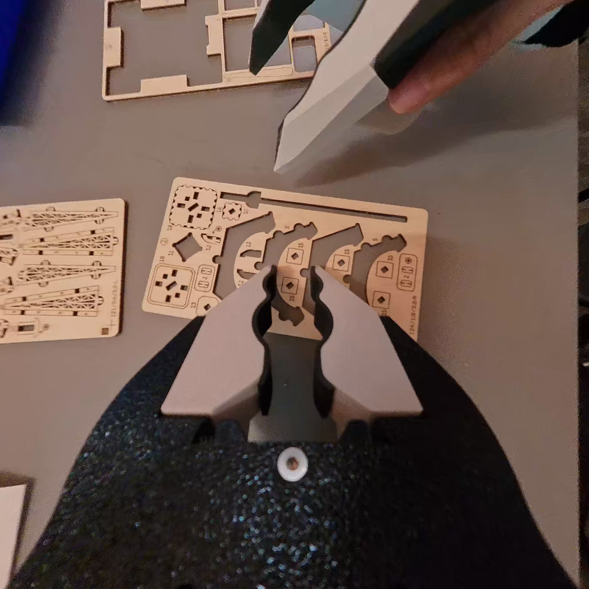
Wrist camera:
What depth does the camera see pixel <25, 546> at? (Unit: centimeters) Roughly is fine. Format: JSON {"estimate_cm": 13}
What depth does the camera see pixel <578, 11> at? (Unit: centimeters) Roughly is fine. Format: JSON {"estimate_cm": 11}
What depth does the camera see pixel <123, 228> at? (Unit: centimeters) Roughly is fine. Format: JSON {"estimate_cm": 16}
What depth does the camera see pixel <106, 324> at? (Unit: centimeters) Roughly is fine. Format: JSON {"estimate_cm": 15}
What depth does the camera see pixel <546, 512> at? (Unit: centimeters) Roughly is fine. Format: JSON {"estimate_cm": 13}
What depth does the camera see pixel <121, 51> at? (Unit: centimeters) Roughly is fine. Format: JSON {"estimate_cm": 18}
